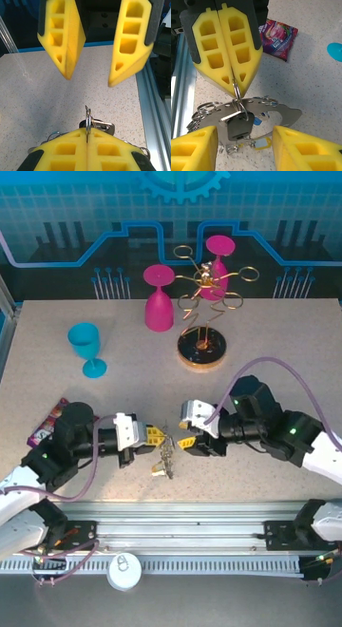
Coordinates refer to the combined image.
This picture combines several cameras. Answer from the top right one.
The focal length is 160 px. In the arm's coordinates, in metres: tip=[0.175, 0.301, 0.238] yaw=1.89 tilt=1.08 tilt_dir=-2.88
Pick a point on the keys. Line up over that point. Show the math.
Keys: pixel (239, 127)
Spot straight below the gripper: (231, 169)
Error right in the image ~ 0.000 m
Error up in the image ~ 0.017 m
Image right, in the arm's axes = (cos(yaw), sin(yaw)) = (cos(1.89), sin(1.89)) = (-0.314, 0.949)
Image up, in the arm's axes = (-sin(yaw), cos(yaw)) = (-0.949, -0.314)
Move = error right * image right + error up * image up = 0.000 * (-0.314, 0.949) + 0.017 * (-0.949, -0.314) = (-0.016, -0.005) m
Target = tip + move = (0.175, 0.301) + (-0.016, -0.005) = (0.159, 0.296) m
Distance to move = sqrt((-0.016)**2 + (-0.005)**2) = 0.017 m
Lined up already (within 0.02 m)? 0.017 < 0.02, so yes
